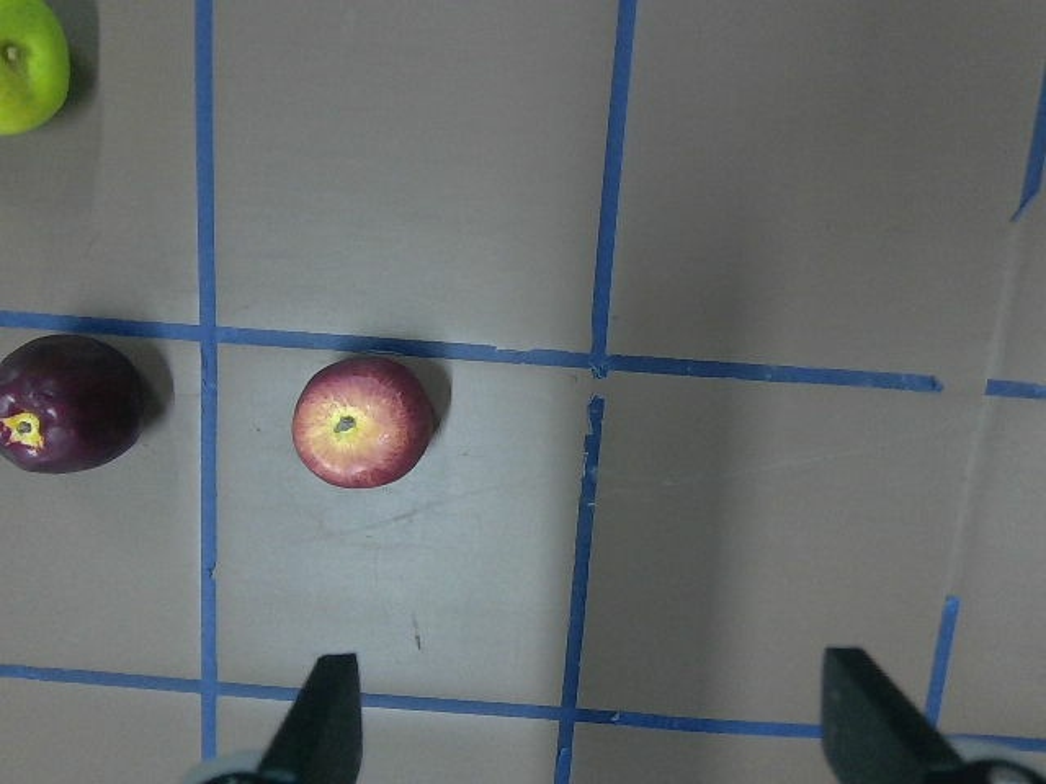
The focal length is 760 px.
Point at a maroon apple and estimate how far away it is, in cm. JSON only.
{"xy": [64, 404], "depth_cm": 40.2}
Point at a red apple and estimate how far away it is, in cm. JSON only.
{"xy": [363, 423], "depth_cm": 40.9}
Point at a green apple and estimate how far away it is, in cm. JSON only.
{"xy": [25, 61], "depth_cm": 39.3}
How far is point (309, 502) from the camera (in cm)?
48.2
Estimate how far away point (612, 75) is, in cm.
43.1
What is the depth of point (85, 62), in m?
0.437
